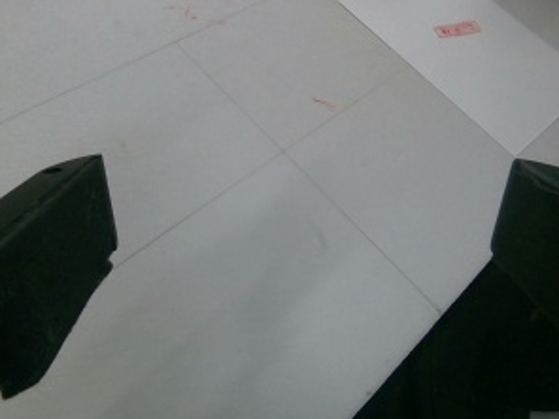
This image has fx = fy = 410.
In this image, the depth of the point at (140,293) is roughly 6.6 in.
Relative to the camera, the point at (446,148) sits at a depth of 9.0 in.
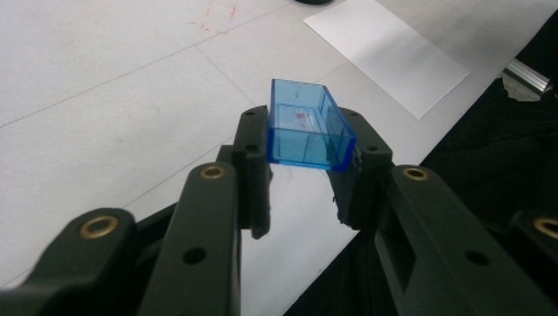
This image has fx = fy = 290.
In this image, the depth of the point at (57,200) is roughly 6.4 in.
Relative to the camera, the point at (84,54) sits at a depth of 8.5 in.
